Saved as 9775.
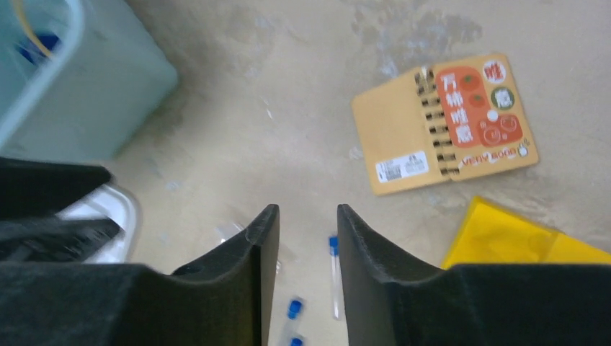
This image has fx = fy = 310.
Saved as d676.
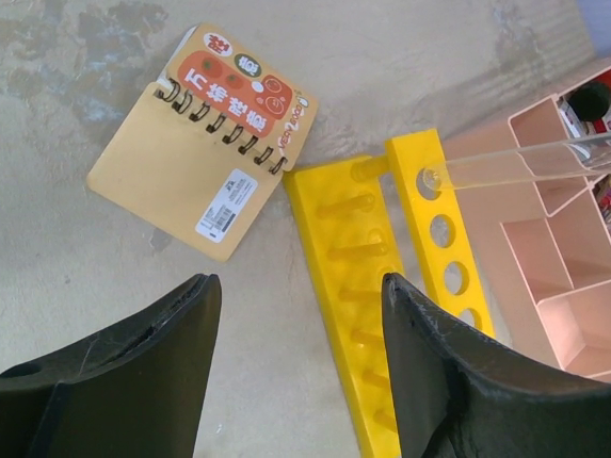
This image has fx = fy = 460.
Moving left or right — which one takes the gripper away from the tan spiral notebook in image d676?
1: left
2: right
2
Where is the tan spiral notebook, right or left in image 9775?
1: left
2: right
2
